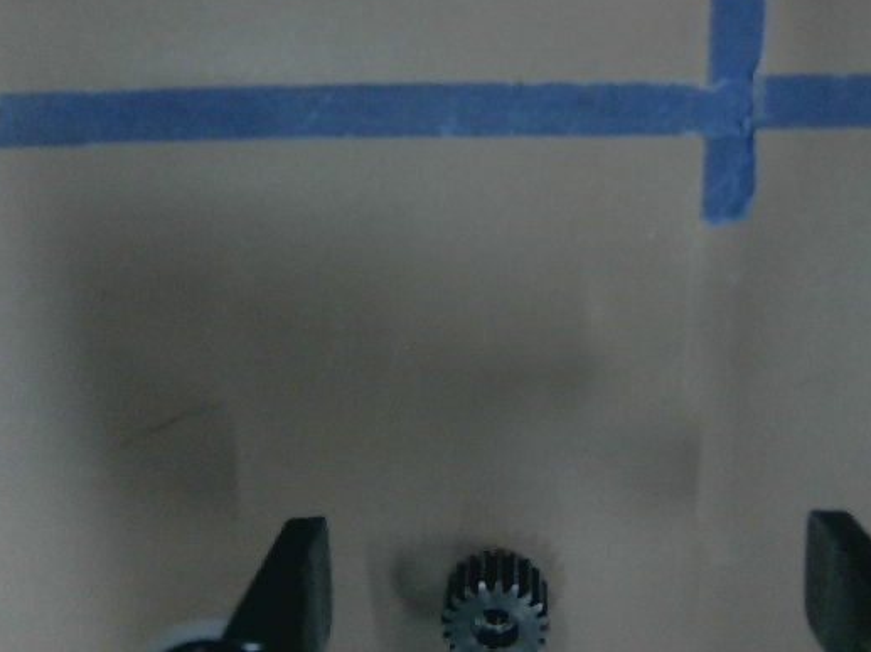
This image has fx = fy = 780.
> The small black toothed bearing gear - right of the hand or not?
no
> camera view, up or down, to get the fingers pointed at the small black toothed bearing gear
Down, in the camera frame.
